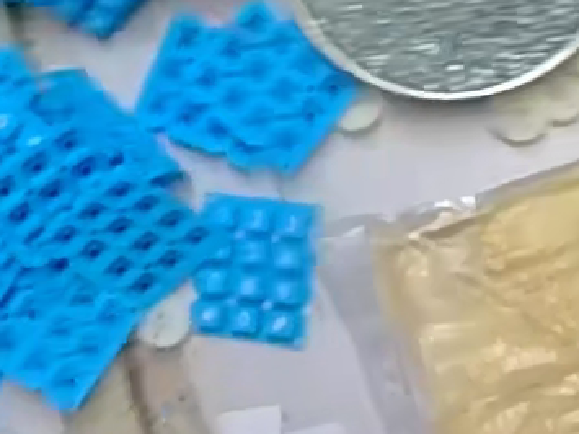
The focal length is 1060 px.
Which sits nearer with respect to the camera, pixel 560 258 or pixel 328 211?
pixel 560 258

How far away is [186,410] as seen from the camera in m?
0.448

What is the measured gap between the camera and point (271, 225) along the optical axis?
0.439m

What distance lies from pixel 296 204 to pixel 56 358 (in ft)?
0.373

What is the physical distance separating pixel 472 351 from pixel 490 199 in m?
0.059

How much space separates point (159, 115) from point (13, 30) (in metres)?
0.075

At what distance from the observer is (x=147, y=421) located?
44.3cm

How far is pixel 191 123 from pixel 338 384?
0.124 meters

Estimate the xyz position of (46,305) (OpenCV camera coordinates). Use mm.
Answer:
(-97, 36, 434)

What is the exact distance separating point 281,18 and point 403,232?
0.338ft

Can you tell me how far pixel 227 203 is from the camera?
0.440 metres

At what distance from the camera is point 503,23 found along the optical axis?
16.56 inches

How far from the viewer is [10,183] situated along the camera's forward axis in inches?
16.17

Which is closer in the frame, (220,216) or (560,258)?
(560,258)

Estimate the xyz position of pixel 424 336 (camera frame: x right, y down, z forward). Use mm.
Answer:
(51, 46, 400)

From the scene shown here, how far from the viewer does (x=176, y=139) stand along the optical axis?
0.450 m

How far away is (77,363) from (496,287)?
16.9 centimetres

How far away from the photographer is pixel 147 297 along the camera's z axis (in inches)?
17.46

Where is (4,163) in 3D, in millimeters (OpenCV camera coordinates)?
(-109, -20, 415)

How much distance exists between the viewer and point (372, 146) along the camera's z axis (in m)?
0.441
